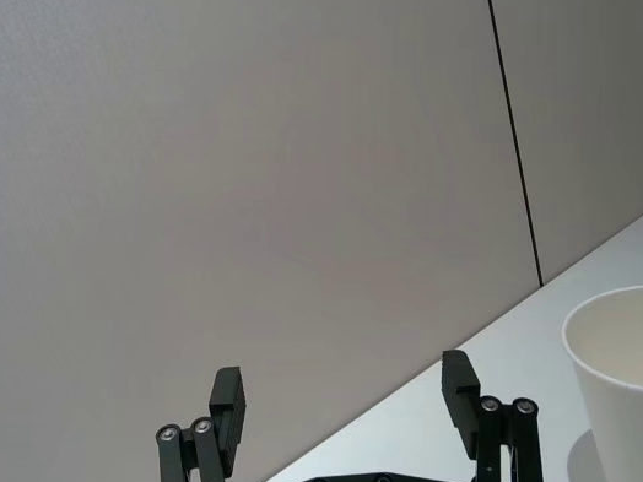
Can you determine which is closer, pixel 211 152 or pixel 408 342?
pixel 211 152

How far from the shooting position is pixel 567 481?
311 mm

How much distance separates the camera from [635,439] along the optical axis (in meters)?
0.236

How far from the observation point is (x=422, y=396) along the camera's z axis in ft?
1.355

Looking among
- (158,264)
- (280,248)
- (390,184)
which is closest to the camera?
(158,264)

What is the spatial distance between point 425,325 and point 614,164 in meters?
0.306

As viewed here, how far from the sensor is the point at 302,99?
0.344m

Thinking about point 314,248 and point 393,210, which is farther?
point 393,210

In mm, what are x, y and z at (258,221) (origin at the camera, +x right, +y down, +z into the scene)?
(-45, -14, 342)

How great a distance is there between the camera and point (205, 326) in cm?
33.3

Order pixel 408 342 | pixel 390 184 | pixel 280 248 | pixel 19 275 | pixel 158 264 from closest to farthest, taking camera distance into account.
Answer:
pixel 19 275 < pixel 158 264 < pixel 280 248 < pixel 390 184 < pixel 408 342

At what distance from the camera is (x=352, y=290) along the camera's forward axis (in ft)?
1.278

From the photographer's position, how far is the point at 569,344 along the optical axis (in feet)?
0.847

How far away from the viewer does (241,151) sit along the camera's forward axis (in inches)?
12.90

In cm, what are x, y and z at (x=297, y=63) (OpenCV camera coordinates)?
(-1.7, -12.6, 33.7)

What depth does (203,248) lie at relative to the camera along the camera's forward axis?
0.325 meters

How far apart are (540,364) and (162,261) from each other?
1.042 feet

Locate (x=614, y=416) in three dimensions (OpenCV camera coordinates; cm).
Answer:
(14.4, 8.6, 24.0)

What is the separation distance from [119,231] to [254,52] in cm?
14.7

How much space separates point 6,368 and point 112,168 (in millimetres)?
128

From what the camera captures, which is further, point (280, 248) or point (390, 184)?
point (390, 184)

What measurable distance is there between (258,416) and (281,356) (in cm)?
4.6

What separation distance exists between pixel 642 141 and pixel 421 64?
1.111 feet
